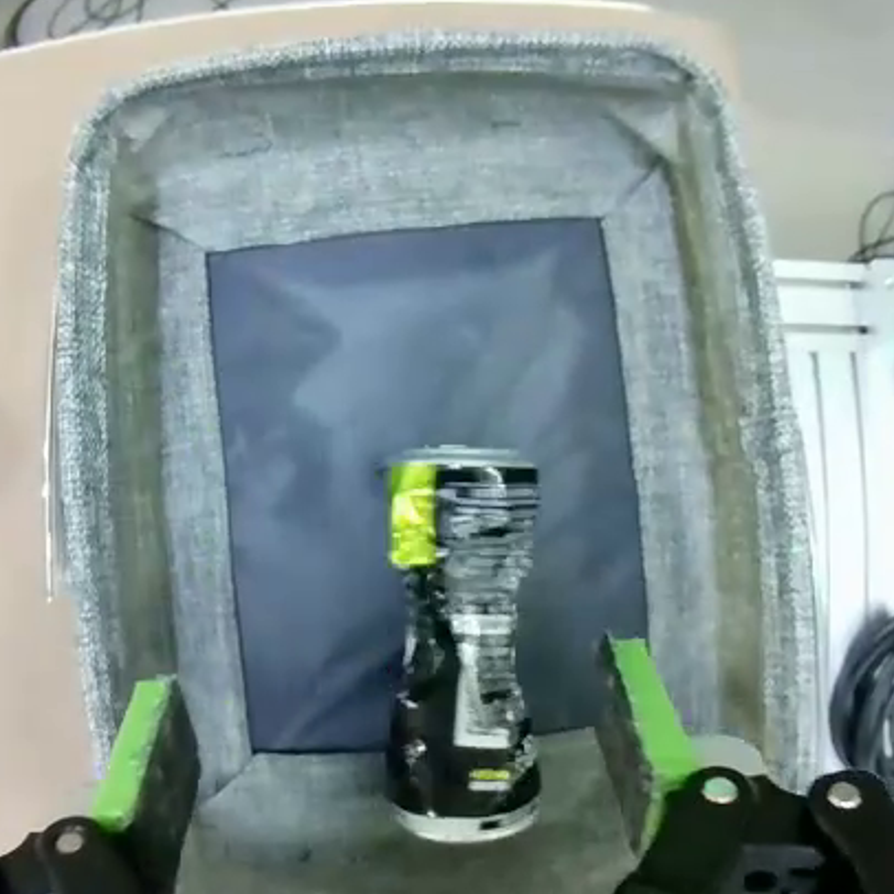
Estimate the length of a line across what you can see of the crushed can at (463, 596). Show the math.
True size ≈ 12.9 cm
Edge pixels: (463, 448), (463, 842)
Apparent size = 842 - 448 = 394 px
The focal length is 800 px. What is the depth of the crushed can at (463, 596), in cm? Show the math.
Distance from the camera = focal length × true size / apparent size = 800 × 12.9 / 394 = 26.2 cm
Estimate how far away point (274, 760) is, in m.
0.295
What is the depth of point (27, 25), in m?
1.276
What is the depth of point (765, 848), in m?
0.088
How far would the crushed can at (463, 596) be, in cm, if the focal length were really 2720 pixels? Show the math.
Distance from the camera = focal length × true size / apparent size = 2720 × 12.9 / 394 = 89.1 cm
